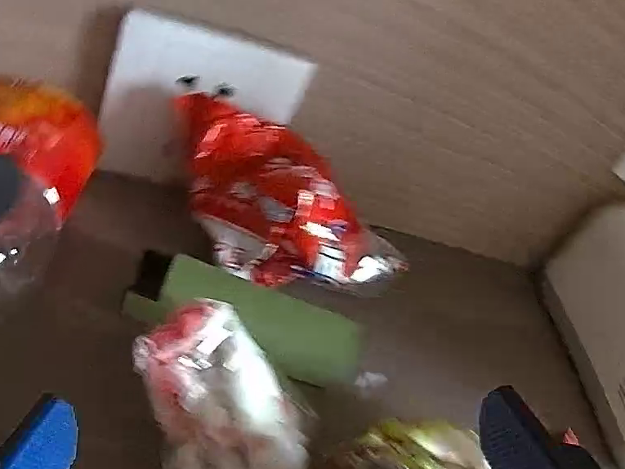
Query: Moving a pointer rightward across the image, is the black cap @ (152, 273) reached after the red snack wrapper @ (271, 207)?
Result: no
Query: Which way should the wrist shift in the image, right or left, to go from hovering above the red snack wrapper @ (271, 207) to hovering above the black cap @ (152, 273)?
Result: left
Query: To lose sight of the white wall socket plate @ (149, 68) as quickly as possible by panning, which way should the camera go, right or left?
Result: right
